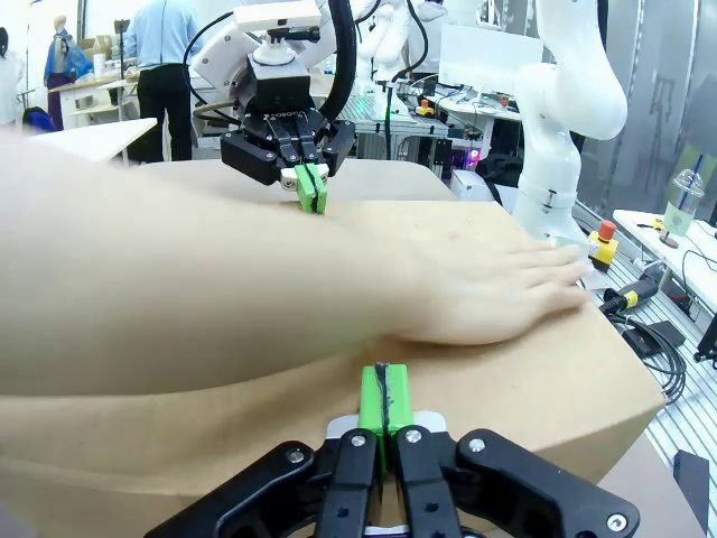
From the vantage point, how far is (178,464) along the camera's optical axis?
142 millimetres

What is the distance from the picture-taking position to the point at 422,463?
0.321 feet

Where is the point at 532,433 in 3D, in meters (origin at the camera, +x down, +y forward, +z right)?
(0.070, 0.161, 0.082)

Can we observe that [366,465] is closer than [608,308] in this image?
Yes

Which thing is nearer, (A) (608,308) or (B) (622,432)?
(B) (622,432)

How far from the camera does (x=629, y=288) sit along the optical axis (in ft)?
2.11

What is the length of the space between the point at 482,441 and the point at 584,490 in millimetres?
33

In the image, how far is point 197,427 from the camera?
0.520ft

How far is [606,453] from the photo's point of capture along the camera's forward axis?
0.18 meters

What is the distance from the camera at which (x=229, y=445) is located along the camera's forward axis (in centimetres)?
15.2

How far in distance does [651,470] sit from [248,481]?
0.37 meters

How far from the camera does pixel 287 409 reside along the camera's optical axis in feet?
0.56

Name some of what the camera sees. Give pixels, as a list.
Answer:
- forearm (169, 280)

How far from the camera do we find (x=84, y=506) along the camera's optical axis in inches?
5.19

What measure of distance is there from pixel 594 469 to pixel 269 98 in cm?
40.3

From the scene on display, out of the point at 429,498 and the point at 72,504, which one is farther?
the point at 72,504

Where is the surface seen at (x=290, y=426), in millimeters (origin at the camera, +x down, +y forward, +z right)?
(63, 163, -25)
